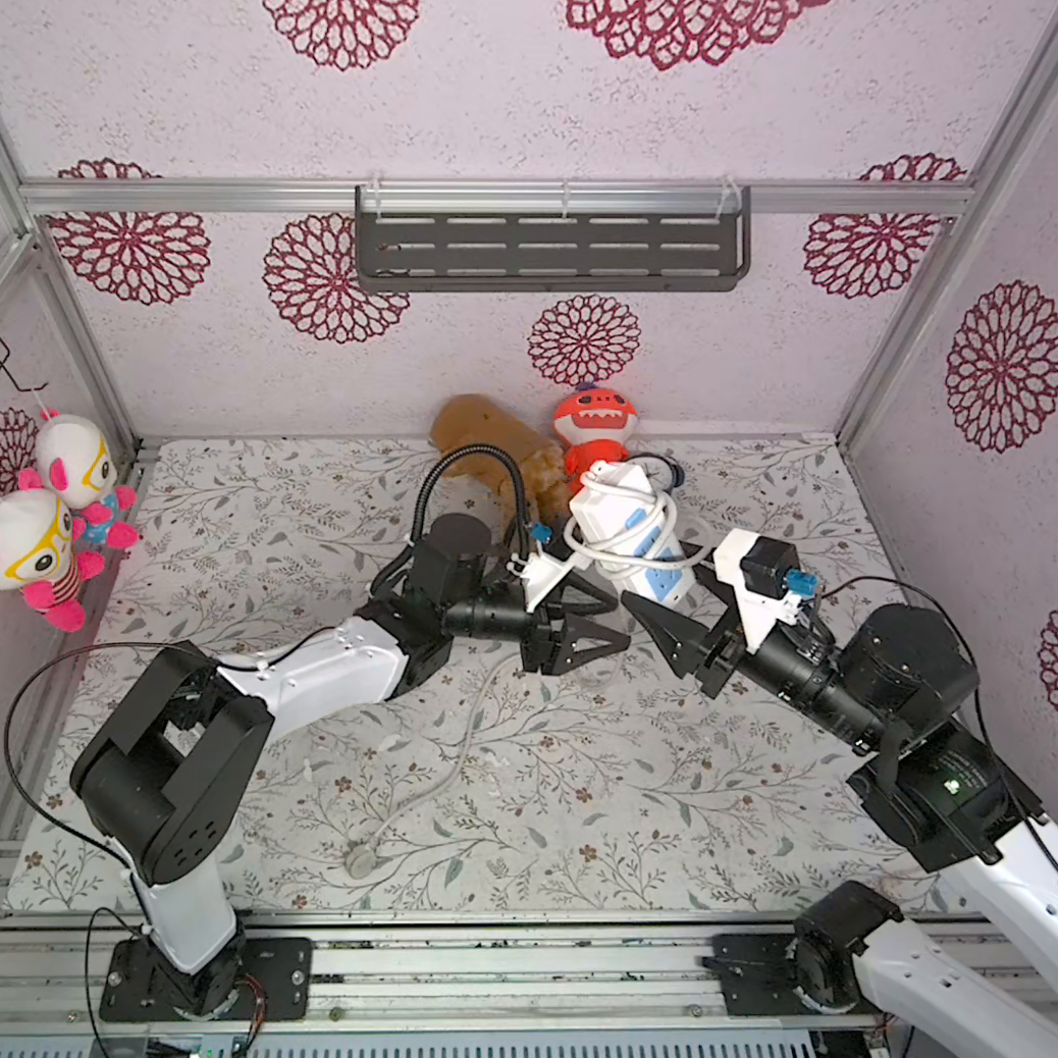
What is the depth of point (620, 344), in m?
1.16
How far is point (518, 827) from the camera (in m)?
0.86
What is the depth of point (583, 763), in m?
0.90
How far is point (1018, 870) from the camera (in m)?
0.46
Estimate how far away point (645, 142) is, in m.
0.92
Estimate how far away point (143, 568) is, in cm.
108.6
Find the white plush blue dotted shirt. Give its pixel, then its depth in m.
(76, 467), 0.944 m
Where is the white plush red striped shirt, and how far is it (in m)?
(24, 541), 0.864 m
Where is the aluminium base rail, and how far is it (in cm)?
(642, 985), 76.7 cm
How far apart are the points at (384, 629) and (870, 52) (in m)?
0.83
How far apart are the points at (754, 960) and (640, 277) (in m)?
0.78
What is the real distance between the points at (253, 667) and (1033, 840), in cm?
51.3
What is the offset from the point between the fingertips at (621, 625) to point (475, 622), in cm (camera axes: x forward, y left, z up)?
-3.9, 14.8, 0.9
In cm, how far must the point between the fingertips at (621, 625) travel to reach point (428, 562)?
22.5
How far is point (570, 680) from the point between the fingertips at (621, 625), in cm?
23.0
